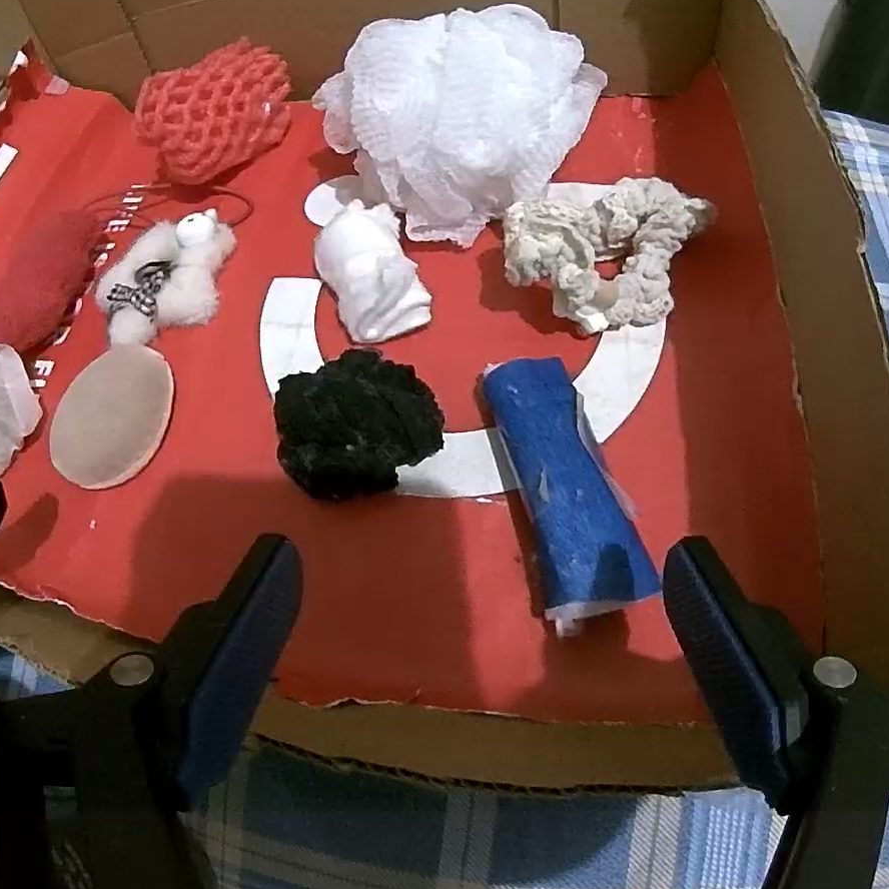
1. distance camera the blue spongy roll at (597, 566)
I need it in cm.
13.9
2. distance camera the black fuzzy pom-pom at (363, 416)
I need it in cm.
15.5
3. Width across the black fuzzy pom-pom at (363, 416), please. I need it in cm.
4.6
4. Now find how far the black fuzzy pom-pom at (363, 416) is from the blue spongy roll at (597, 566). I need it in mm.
68
